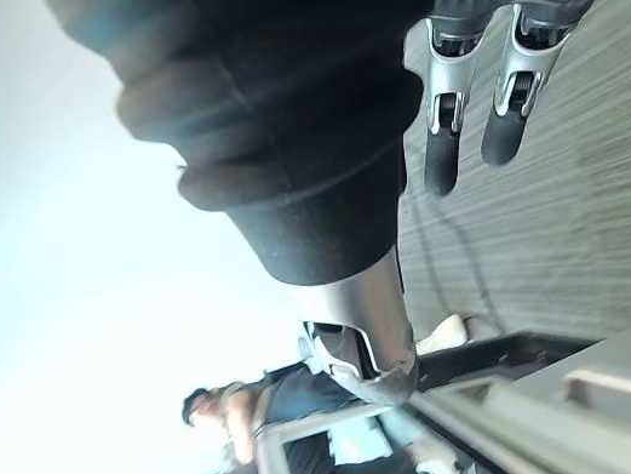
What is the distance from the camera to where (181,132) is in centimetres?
7.0

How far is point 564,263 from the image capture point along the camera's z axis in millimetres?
654

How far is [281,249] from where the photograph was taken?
3.53 inches

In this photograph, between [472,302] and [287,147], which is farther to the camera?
[472,302]

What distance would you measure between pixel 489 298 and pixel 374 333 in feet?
2.72

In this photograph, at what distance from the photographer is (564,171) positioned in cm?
64.9

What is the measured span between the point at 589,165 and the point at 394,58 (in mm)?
704

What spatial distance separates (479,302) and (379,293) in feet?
2.82

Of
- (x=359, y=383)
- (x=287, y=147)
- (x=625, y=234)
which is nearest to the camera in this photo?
(x=287, y=147)

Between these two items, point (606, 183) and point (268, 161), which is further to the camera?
point (606, 183)

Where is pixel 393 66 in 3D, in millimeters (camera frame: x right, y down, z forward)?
(14, -31, 68)

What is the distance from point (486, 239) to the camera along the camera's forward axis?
0.84 meters

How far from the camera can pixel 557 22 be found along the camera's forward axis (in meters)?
0.11

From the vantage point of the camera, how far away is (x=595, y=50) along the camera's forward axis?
0.59 m

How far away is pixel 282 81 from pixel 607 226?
70.6cm

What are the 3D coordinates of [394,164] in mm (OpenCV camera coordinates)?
(19, -17, 86)

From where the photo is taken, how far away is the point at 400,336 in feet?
0.39

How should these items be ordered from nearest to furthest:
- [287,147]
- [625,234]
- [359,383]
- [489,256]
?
[287,147] → [359,383] → [625,234] → [489,256]

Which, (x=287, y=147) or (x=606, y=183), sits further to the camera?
(x=606, y=183)

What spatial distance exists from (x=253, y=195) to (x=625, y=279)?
69.6 centimetres

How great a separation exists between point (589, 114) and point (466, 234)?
36.2cm

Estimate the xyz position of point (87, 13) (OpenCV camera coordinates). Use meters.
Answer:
(-0.034, -0.033, 0.057)

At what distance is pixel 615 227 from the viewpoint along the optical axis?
568 millimetres
